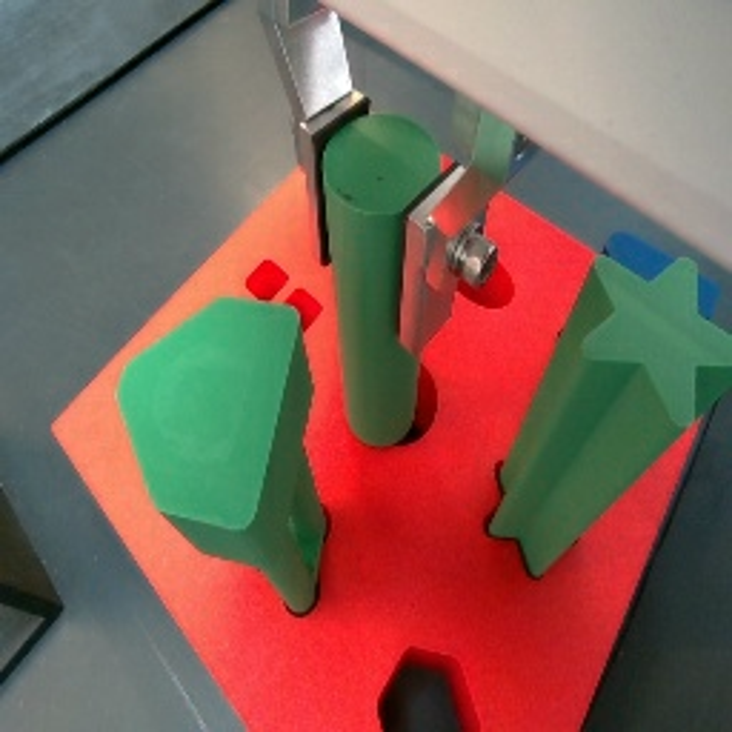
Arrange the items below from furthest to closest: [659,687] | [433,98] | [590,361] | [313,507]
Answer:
1. [433,98]
2. [659,687]
3. [313,507]
4. [590,361]

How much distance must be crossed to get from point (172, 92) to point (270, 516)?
39.4 cm

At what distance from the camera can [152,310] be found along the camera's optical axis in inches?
11.77

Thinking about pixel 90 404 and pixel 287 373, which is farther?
pixel 90 404

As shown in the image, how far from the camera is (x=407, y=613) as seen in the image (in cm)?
16.9

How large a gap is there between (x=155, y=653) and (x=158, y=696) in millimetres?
14

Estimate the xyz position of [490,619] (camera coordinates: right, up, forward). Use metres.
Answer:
(0.050, -0.071, 0.166)

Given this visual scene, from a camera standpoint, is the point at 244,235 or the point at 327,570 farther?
the point at 244,235

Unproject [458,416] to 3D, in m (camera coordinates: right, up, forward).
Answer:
(0.045, -0.017, 0.200)

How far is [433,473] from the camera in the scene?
190 mm

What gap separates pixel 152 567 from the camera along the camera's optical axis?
0.592ft

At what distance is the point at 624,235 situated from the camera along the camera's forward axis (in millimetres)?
170

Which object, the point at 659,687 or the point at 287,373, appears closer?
the point at 287,373

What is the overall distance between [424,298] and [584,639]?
4.49 inches

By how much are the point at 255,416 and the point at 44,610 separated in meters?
0.20

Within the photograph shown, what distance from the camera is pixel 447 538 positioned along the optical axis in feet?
0.59

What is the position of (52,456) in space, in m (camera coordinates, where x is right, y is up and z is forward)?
(-0.179, -0.040, 0.260)

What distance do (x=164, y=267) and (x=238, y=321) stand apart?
0.797ft

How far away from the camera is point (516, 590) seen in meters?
0.17

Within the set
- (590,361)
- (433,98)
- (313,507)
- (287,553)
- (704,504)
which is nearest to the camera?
(590,361)

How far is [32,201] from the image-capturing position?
350 mm

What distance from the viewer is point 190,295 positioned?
23.6 centimetres

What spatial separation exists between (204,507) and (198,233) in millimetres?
271
